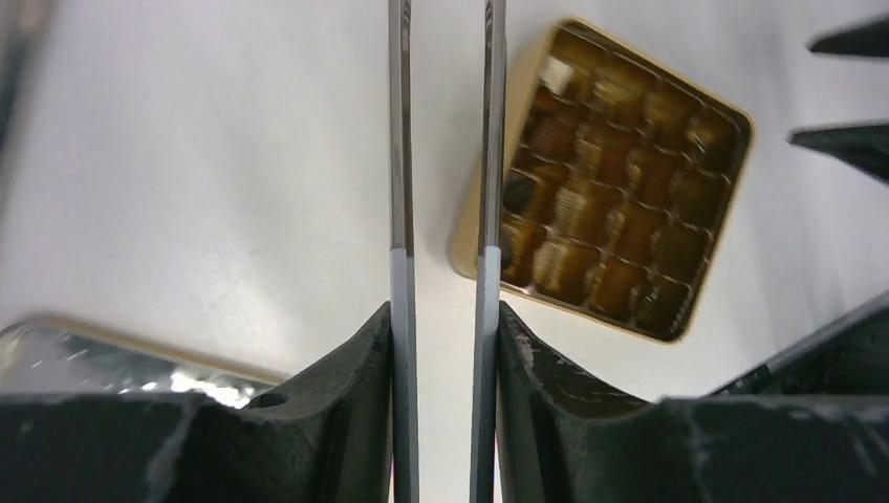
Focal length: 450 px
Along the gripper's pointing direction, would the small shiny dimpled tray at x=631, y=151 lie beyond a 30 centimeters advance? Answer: no
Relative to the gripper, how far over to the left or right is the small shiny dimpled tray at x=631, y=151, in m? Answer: 0.134 meters to the right
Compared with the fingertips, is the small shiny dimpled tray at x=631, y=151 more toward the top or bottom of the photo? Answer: top
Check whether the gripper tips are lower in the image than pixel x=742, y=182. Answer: yes
